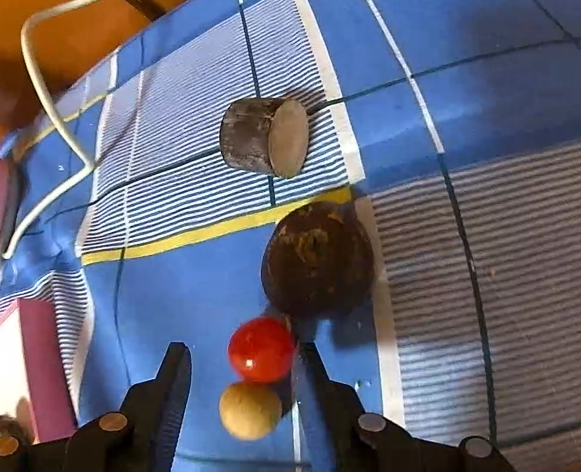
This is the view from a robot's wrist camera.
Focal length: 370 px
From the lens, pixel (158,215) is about 194 millimetres away.
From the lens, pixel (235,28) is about 213 millimetres away.
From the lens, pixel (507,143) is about 128 millimetres away.
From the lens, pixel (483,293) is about 120 millimetres away.
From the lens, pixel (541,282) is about 111 millimetres away.
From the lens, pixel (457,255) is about 128 millimetres away.
